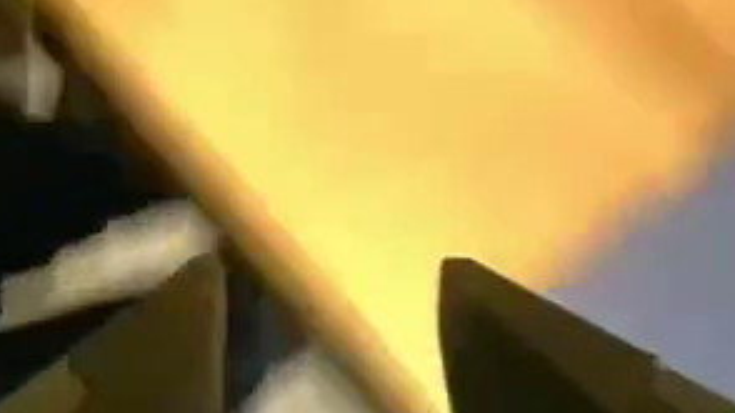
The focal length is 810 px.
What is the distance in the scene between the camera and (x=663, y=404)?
0.072m

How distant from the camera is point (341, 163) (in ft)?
0.616

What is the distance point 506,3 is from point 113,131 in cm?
12.4

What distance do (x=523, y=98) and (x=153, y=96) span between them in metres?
0.103

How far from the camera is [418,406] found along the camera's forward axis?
19.1 centimetres

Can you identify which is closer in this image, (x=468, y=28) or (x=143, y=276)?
(x=468, y=28)

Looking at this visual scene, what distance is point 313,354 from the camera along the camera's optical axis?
20.8 centimetres

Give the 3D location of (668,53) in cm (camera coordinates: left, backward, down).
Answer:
(-5.0, -14.2, -2.6)

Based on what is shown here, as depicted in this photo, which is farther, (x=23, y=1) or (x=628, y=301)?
(x=23, y=1)

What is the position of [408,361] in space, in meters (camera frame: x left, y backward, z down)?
(-0.009, -0.193, 0.036)

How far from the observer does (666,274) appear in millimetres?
140

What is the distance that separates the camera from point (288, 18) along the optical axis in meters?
0.181

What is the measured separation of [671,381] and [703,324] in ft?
0.225

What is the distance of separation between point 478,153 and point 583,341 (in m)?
0.088

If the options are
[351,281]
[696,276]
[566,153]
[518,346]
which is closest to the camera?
[518,346]

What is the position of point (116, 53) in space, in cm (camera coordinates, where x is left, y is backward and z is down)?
(6.9, -21.6, -4.2)

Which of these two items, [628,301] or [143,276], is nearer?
[628,301]

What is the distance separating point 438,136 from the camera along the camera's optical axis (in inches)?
6.74

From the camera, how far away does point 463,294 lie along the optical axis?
0.318 ft

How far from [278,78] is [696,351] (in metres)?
0.103

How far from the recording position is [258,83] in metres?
0.193

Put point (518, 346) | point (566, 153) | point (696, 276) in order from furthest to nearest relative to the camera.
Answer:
point (566, 153), point (696, 276), point (518, 346)

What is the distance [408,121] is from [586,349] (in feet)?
0.323
